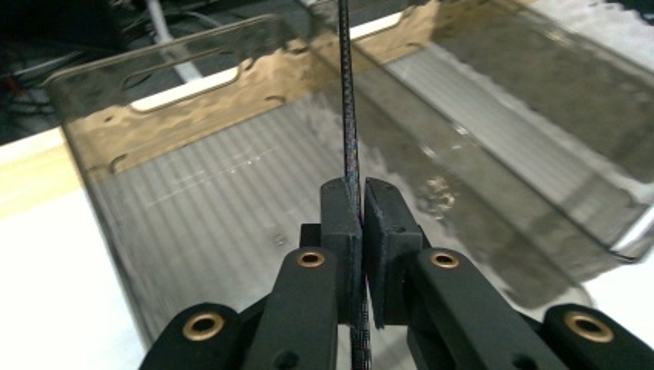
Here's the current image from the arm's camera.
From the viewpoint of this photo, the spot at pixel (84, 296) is 0.20 m away.
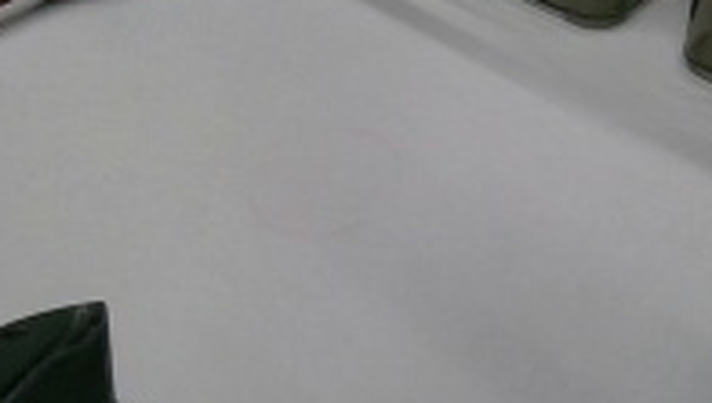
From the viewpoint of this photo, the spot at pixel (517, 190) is 0.19 m away.
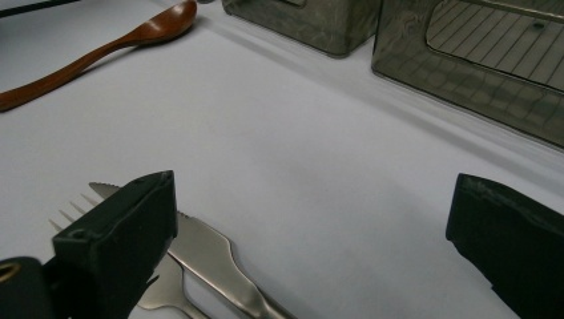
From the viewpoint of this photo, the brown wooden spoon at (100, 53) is 0.24 m away.
